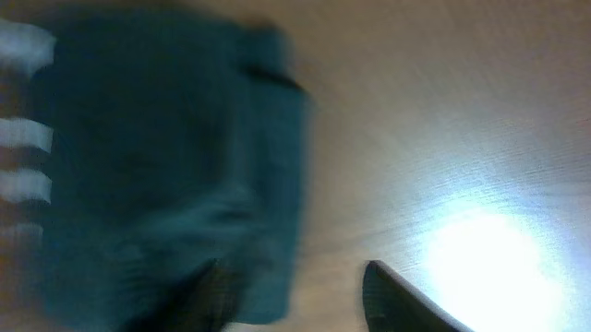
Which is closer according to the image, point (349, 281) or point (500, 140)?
point (500, 140)

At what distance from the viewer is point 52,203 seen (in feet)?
0.75

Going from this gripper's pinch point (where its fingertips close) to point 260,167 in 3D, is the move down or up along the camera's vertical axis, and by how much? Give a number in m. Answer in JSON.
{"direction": "up", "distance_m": 0.033}

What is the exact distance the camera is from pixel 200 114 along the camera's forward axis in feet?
0.69

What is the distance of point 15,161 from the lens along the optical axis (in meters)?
0.22

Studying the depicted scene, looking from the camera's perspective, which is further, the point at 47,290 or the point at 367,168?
the point at 47,290

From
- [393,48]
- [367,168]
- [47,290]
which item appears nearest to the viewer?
[393,48]

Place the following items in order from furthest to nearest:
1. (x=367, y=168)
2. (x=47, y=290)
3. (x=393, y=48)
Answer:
(x=47, y=290) → (x=367, y=168) → (x=393, y=48)

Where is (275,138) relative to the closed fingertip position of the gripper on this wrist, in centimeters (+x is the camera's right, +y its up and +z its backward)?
(-1.2, 5.4, -12.3)

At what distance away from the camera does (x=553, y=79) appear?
207mm

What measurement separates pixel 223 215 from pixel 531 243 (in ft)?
0.81

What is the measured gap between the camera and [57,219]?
23.0 cm

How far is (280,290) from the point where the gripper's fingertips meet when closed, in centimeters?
16.8

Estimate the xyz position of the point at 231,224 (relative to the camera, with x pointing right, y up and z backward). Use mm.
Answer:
(-47, -46, -231)

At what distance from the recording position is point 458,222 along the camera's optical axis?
23.4 cm

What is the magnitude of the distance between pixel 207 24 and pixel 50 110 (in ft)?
0.42

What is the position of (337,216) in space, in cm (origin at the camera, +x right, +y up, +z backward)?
(3.5, -4.0, -23.3)

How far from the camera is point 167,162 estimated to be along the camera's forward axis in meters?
0.22

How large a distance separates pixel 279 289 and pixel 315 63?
0.18m

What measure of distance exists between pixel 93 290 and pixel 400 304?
0.27m

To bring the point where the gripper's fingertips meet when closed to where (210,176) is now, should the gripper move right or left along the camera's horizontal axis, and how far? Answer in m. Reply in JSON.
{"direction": "left", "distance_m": 0.060}

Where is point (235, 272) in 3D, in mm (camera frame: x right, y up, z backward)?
(-47, -88, -243)

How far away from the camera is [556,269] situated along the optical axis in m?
0.24

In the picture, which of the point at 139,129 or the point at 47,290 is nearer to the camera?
the point at 139,129

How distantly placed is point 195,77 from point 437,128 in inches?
6.89

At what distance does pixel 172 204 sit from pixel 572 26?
0.30 m

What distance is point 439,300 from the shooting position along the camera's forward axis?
251mm
